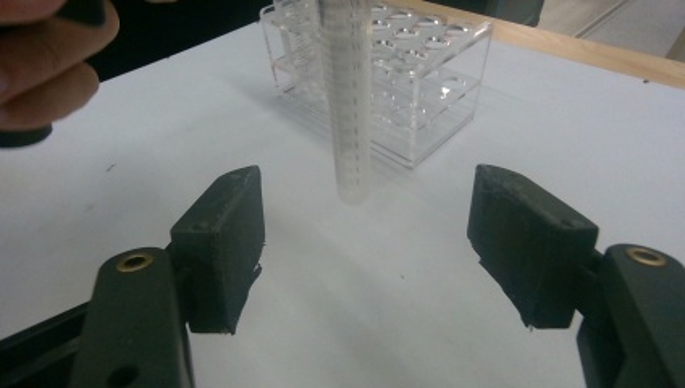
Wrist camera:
[request] I need to know which of the surface at column 592, row 307 and the surface at column 596, row 196 is farther from the camera. Answer in JSON.
[reply] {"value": "surface at column 596, row 196"}
[request] Taking 40 millimetres as the threshold, is the surface at column 571, row 251 beyond it from the camera? Answer in JSON.
[reply] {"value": true}
[request] Where along the depth axis is the surface at column 550, row 59, counting from the camera? I need it in mm. A rough figure will do. Answer in JSON.
[reply] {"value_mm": 332}
[request] Can you measure the surface at column 592, row 307 to the surface at column 596, row 196? I need it in mm. A rough figure will do. Answer in JSON.
[reply] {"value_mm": 182}
[request] Does the surface at column 658, row 136 appear deeper in the image than the surface at column 430, row 244? Answer in JSON.
[reply] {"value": true}
[request] Estimate the camera's range to the surface at column 252, row 217. I need it in mm. A rough figure will do. Answer in JSON.
[reply] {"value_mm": 91}
[request] Find the distance between the surface at column 550, row 59 and the surface at column 430, row 244. I need it in mm. A rough figure will do. Answer in JSON.
[reply] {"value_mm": 253}
